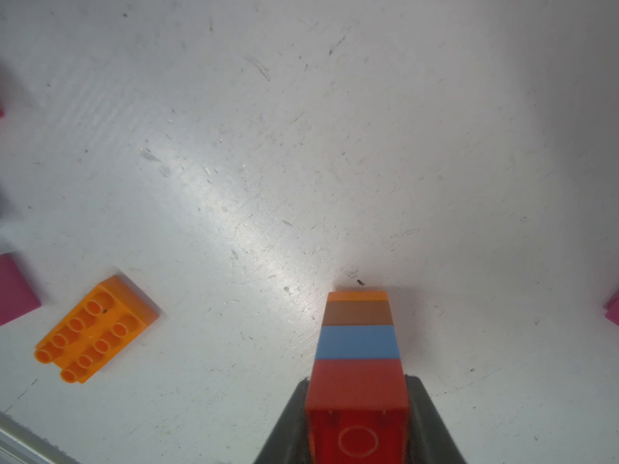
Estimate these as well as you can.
[request] which is deeper the surface at <446, 435> or the surface at <456, 381>
[reply] the surface at <456, 381>
[request] How far is the surface at <391, 113> away from the surface at <464, 225>?
[reply] 5.9 cm
[request] How far from the camera would you say the surface at <487, 443> is?
[reply] 15.0 cm
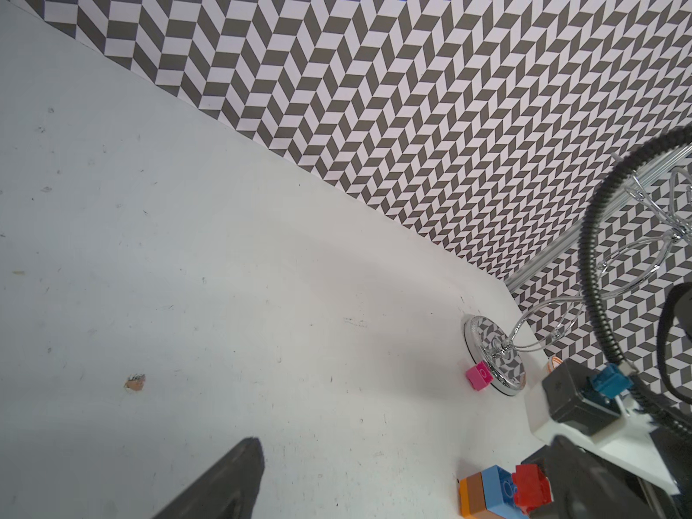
[request] which is deeper the surface at <413, 369> or the surface at <339, 264>
[reply] the surface at <339, 264>
[request] How far is the surface at <390, 135> away from the surface at <413, 369>?
[reply] 37.7 cm
[request] How far from the camera would you say the surface at <502, 50> is?
[reply] 45.9 cm
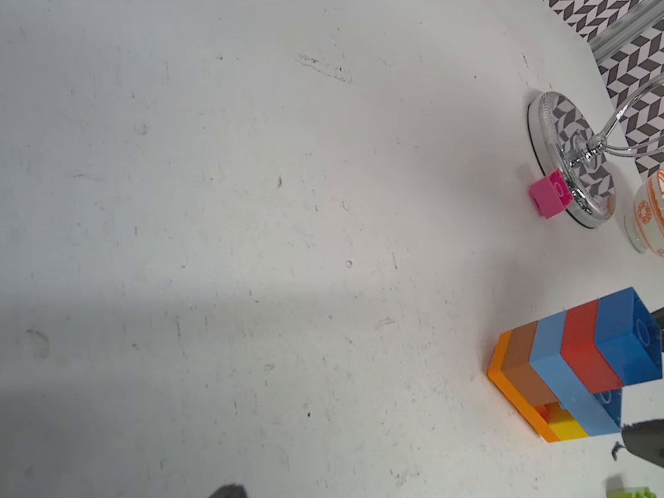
[request] which is deeper the surface at <52, 181> or the surface at <240, 246>
[reply] the surface at <240, 246>
[request] How far is the surface at <52, 181> away from the surface at <181, 306>?
[reply] 5.3 cm
[request] How far from the camera would you say the surface at <302, 356> is?
[reply] 18.4 cm
